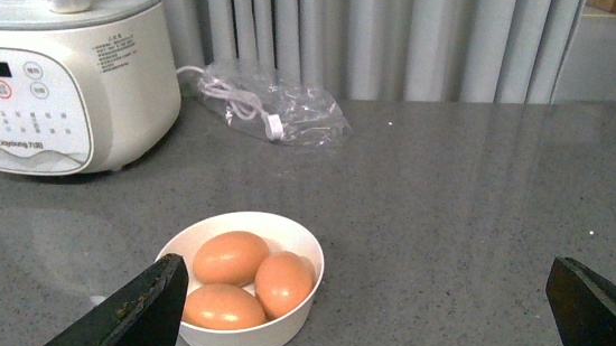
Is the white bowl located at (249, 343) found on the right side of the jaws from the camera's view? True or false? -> false
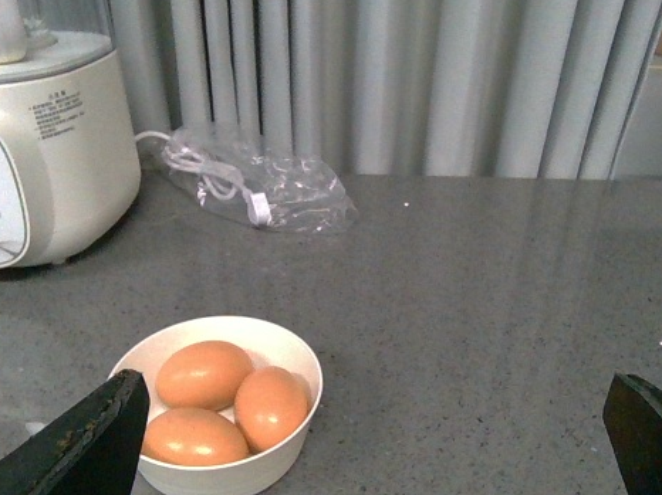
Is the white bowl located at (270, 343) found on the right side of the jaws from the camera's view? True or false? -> false
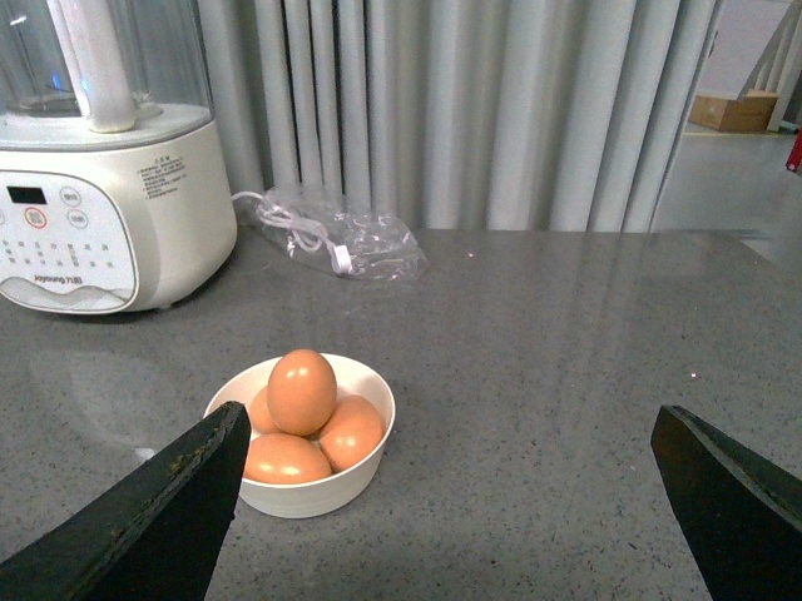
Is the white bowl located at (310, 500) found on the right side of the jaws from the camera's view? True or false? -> false
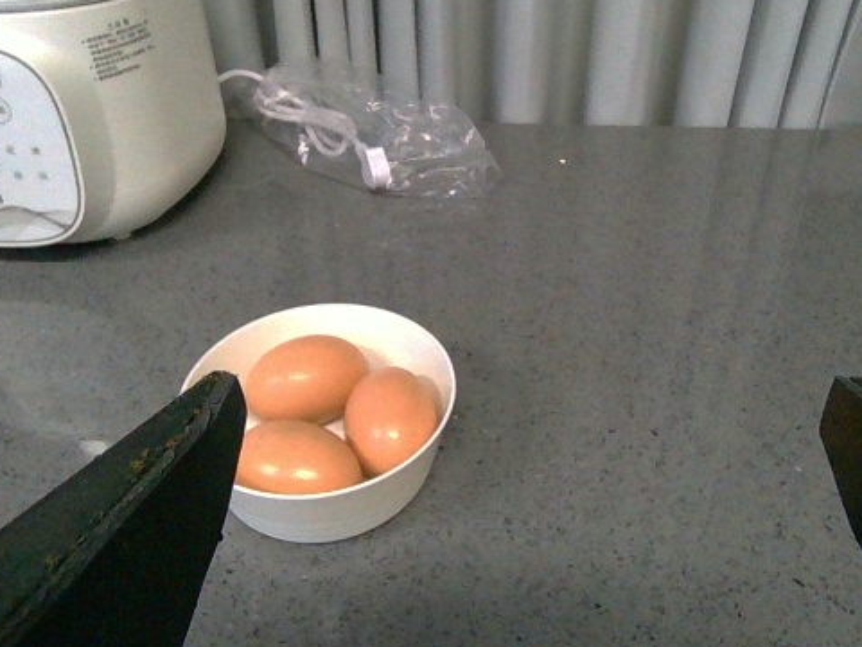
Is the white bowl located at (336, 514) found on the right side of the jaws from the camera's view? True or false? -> false
